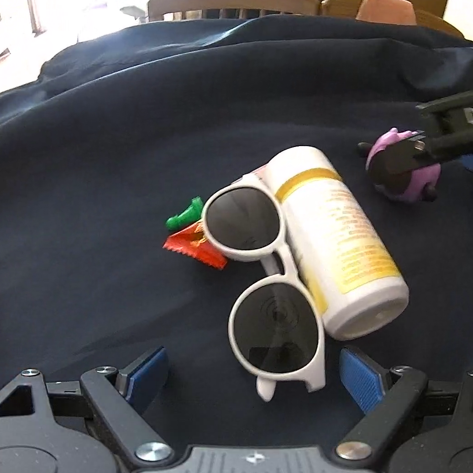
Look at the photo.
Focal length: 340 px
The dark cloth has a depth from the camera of 226 mm.
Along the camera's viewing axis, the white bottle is 153 mm out.
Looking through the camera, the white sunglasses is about 154 mm away.
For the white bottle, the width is 42 mm.
